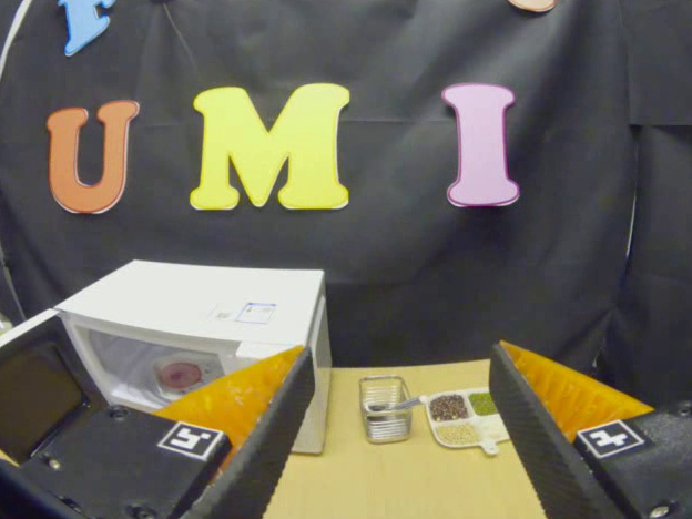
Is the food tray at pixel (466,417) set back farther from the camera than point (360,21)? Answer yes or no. no
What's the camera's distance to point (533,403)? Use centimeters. Depth: 9.4 centimeters.
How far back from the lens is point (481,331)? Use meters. Somewhere near 0.848 meters.
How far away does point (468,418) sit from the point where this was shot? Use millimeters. Close to 532 millimeters.
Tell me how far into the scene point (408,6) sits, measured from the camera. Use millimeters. 609 millimeters or so.
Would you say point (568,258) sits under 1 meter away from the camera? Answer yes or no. yes
